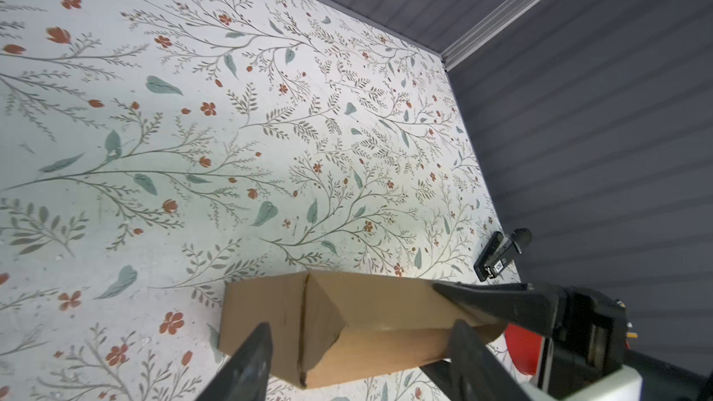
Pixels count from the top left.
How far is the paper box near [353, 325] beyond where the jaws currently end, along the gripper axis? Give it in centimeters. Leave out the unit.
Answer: 2.1
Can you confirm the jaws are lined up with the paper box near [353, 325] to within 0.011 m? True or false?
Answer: false
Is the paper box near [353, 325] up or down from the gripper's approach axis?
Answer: down
